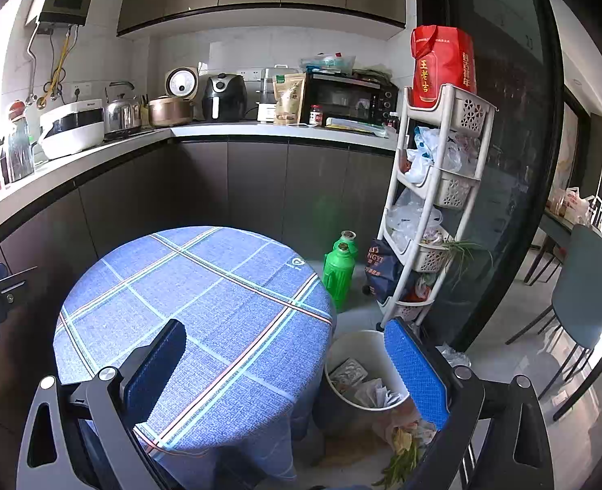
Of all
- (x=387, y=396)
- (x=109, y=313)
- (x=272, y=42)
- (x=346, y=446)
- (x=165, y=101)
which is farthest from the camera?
(x=272, y=42)

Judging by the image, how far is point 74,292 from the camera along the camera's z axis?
36.7cm

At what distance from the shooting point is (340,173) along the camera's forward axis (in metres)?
1.221

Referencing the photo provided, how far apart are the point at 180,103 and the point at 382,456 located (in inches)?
70.43

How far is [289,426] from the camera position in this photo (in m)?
0.297

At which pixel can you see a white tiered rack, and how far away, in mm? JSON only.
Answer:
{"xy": [435, 192], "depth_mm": 741}

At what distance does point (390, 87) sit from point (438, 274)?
105.1 centimetres

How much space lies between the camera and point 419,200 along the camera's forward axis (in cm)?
97.0

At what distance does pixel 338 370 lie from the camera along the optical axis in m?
0.550

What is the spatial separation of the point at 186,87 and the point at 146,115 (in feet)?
1.148

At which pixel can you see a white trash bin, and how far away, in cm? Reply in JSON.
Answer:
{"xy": [357, 370], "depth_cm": 54.9}

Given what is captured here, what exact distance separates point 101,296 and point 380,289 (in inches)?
40.79

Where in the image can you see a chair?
(585, 290)

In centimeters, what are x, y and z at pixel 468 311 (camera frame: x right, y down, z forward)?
(64.1, 24.4, 77.0)

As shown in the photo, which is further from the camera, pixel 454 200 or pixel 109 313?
pixel 454 200

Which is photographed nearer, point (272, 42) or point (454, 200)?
point (454, 200)

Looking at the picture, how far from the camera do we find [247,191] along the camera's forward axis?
125.4 cm

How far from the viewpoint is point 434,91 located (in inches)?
25.42

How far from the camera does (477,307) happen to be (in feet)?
2.369

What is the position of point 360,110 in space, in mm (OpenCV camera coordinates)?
(365, -806, 1309)
